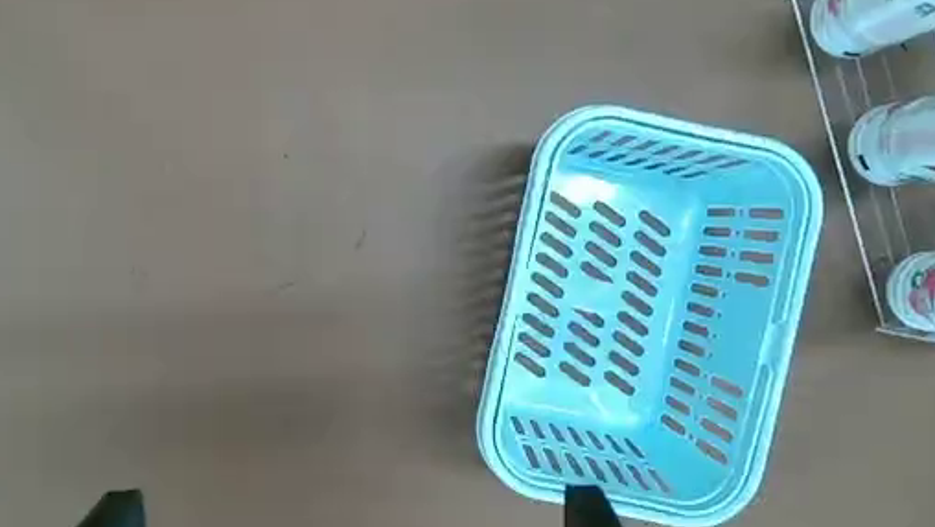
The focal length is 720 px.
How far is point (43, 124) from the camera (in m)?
0.618
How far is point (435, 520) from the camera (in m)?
0.638
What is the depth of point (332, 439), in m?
0.633
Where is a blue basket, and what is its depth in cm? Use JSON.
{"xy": [669, 231], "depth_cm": 62.8}
